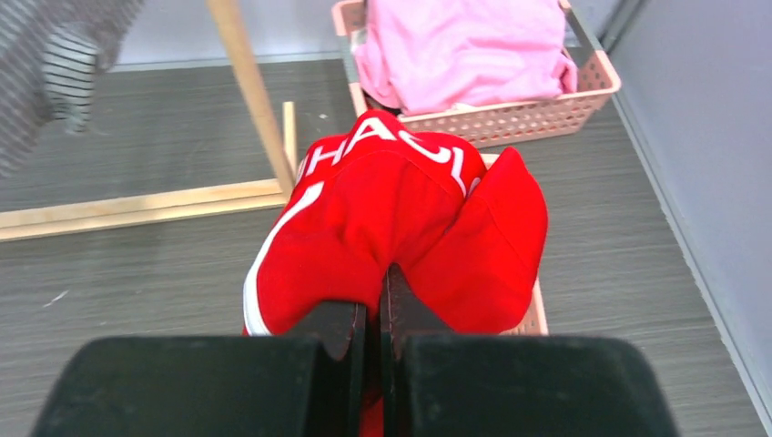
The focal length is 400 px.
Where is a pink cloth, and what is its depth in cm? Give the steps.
Position in the image: (470, 52)
Opposite edges: (355, 57), (566, 57)
Size in pixels = 566 − 355 = 211 px
Real size ≈ 23.9 cm
Depth = focal length × real size / size in pixels = 400 × 23.9 / 211 = 45.3 cm
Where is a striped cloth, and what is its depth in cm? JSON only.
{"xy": [63, 35], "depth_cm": 24.4}
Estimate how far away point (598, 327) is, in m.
0.395
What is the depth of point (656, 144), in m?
0.515
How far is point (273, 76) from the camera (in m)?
0.547
